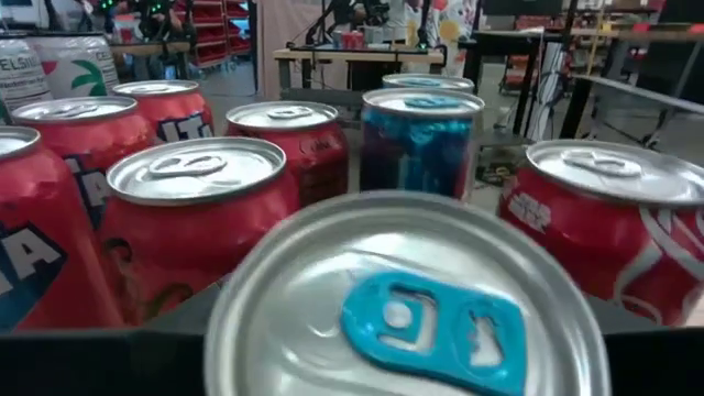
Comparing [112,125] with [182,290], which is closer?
[182,290]

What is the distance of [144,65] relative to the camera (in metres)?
2.757

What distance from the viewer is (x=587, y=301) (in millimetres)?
65

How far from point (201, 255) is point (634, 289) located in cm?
12.3

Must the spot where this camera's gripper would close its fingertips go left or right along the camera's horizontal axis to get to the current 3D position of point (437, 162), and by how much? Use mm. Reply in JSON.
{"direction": "right", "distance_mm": 24}

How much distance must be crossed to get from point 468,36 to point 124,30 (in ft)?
9.030

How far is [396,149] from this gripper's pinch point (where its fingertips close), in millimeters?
49

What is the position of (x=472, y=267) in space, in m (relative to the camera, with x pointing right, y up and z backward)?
(0.023, -0.014, -0.067)

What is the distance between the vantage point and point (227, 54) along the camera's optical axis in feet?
17.936

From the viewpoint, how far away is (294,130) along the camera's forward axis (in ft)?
0.505

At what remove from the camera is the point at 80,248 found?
14.7 centimetres

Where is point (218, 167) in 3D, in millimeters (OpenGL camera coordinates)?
(-41, 8, -111)

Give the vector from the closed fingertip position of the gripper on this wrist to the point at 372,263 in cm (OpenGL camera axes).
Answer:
(-0.6, 0.6, 4.3)

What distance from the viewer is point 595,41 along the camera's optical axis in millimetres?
3194

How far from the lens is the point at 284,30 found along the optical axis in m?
3.621

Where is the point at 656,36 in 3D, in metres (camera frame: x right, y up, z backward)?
(2.591, 1.334, -2.980)

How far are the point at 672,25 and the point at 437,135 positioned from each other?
432.3 centimetres

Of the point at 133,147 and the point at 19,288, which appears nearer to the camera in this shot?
the point at 19,288

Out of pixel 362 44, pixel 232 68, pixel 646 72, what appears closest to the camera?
pixel 362 44

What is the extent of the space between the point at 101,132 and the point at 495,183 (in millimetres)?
2673

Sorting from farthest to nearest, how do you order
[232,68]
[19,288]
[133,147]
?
[232,68]
[133,147]
[19,288]

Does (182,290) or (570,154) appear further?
(570,154)

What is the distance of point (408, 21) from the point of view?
291.7cm

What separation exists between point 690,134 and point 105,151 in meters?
4.853

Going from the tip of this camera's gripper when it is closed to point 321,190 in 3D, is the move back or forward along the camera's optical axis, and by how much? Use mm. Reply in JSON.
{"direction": "forward", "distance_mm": 58}

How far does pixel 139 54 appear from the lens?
2.614m

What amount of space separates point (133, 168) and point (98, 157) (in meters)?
0.084
